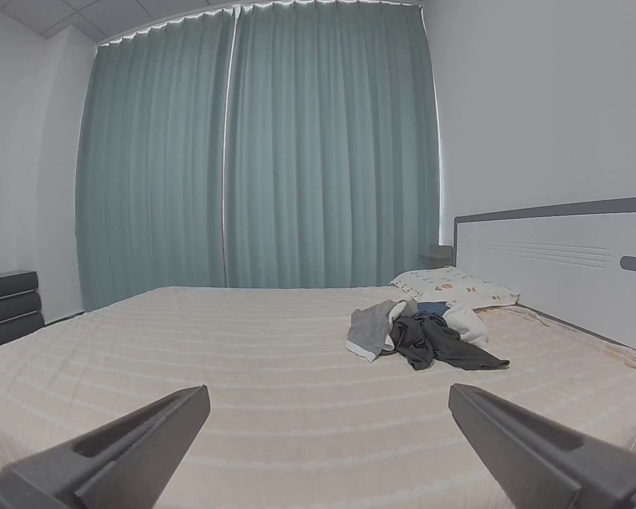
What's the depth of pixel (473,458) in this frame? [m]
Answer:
0.30m
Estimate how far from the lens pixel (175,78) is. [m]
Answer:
1.91m
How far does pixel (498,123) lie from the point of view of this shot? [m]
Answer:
1.11m
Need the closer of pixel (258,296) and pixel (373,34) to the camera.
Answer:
pixel (258,296)
